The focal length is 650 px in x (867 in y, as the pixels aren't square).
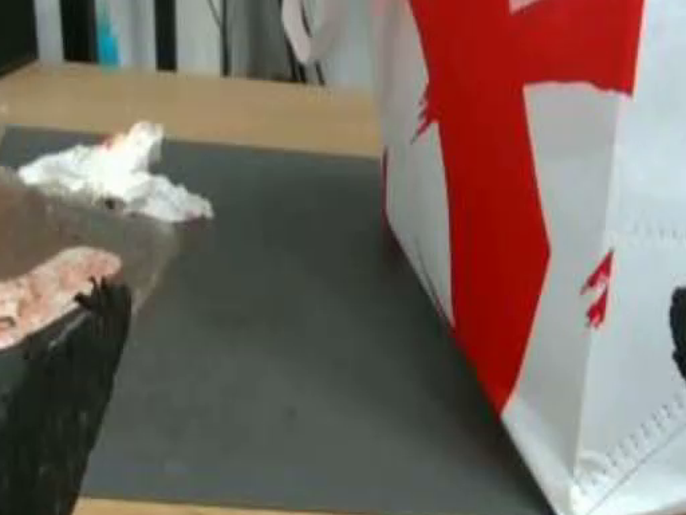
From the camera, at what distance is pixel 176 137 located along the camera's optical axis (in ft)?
2.110

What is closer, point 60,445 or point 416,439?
point 60,445

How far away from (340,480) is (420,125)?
0.142 metres

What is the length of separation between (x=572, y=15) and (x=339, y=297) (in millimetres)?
209

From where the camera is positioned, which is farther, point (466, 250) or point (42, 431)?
point (466, 250)

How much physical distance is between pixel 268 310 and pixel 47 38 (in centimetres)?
82.1

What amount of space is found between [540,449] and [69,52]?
0.963 metres

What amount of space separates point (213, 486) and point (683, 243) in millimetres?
198

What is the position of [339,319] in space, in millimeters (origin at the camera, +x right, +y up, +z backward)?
(-2, -28, -384)

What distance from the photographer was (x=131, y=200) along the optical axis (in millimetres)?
469

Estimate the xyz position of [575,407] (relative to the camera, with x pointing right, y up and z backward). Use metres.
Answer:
(0.092, -0.044, -0.253)

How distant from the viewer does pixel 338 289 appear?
0.415 meters

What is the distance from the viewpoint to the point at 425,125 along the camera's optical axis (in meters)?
0.331

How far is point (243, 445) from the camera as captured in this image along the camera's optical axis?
290 mm

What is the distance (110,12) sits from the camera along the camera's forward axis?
131.2 centimetres

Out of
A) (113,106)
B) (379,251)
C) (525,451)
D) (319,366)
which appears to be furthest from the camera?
(113,106)

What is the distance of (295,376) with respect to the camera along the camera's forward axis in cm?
33.6

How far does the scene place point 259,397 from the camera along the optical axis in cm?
32.0

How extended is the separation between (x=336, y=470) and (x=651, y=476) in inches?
5.18

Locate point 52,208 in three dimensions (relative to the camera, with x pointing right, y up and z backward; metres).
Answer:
(-0.198, 0.025, -0.446)

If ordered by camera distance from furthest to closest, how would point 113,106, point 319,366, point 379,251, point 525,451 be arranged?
point 113,106, point 379,251, point 319,366, point 525,451

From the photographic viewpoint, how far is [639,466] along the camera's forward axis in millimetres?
261

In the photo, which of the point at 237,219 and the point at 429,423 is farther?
the point at 237,219
